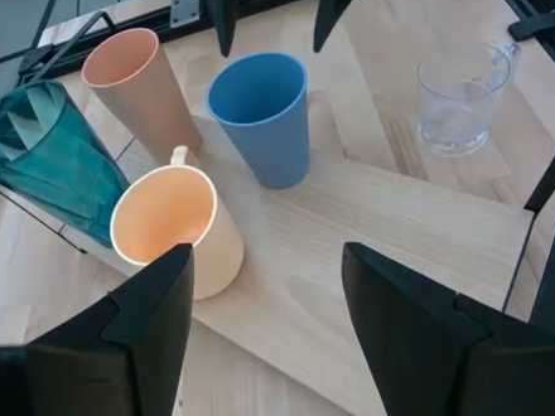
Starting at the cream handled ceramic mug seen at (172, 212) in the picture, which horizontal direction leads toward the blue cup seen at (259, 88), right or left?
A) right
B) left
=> A) right
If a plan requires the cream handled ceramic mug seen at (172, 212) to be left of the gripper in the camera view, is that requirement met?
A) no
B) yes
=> B) yes
